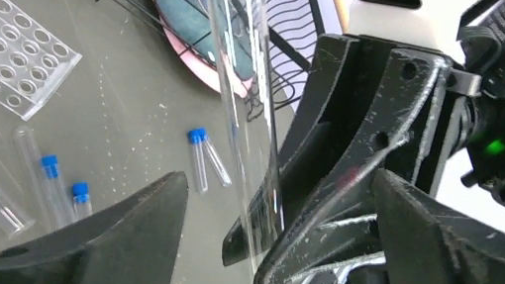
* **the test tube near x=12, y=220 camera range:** 31 centimeters
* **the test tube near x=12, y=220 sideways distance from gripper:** left: 22 centimeters
